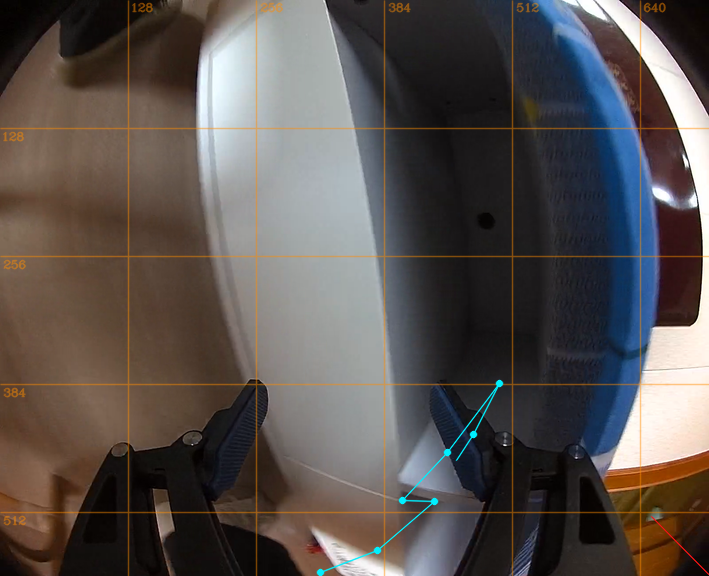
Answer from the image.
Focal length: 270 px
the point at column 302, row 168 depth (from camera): 163mm
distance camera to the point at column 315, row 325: 197mm
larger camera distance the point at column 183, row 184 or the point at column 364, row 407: The point at column 183, row 184
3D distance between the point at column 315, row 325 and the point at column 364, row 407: 72mm
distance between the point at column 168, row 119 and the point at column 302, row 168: 324mm
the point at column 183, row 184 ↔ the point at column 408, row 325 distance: 363mm
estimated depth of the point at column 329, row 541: 366mm
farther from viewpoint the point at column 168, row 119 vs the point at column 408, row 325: The point at column 168, row 119
